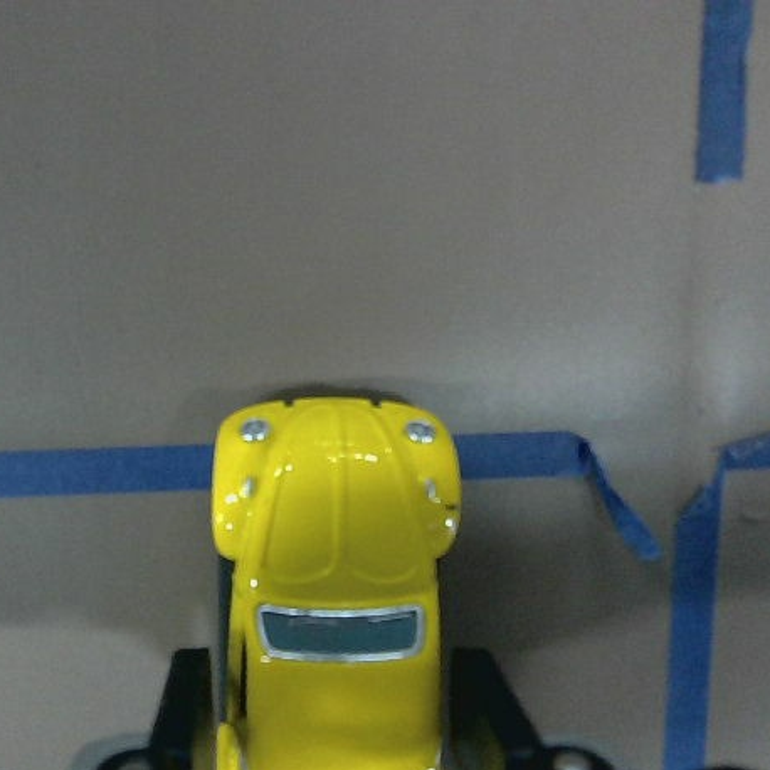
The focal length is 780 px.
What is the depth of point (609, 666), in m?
0.18
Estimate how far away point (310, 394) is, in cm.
16.9
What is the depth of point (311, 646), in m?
0.14
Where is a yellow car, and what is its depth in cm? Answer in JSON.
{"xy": [335, 496], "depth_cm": 14.5}
